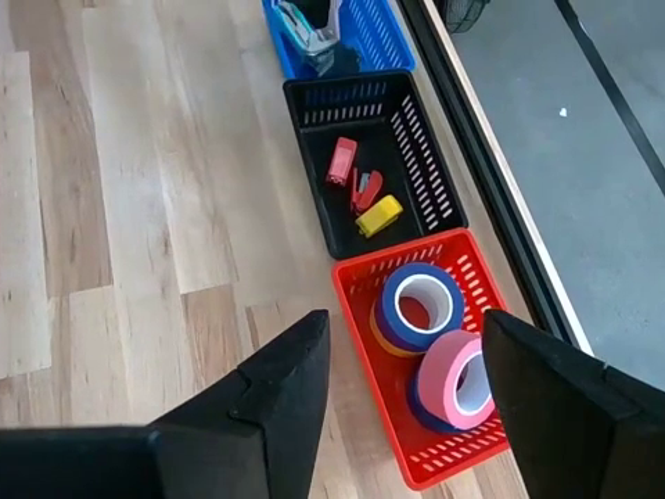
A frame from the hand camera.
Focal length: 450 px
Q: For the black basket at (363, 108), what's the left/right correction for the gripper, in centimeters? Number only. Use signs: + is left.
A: +1.5
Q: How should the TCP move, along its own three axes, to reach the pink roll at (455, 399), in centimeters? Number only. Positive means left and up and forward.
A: (-4.5, -13.5, +13.9)
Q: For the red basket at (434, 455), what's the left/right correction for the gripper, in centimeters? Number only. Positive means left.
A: -3.6
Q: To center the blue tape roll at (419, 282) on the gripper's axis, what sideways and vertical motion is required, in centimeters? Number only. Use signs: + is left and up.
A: (-2.7, -8.3)
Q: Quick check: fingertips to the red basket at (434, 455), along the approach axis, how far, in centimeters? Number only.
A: 14.5
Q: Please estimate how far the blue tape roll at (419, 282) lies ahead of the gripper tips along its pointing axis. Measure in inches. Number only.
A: 8.1
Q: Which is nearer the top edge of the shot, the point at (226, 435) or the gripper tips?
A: the gripper tips
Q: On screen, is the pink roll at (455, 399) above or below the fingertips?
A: below
